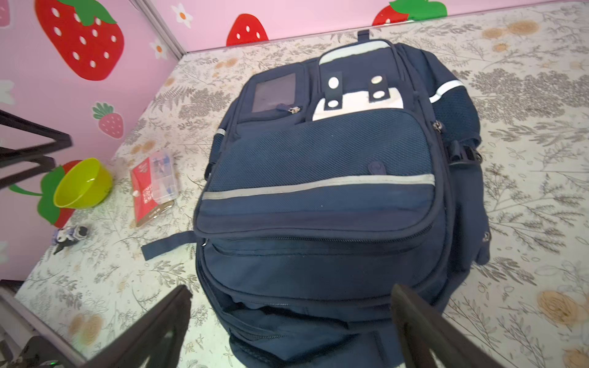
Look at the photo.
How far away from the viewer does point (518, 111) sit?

29.0 cm

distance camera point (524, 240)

22.5 cm

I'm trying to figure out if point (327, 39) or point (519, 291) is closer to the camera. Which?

point (519, 291)

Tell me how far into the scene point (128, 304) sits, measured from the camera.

33.2 cm

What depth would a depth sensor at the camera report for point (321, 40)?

50.3 cm

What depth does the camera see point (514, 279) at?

21.3 cm

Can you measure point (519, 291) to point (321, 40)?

53.9 cm

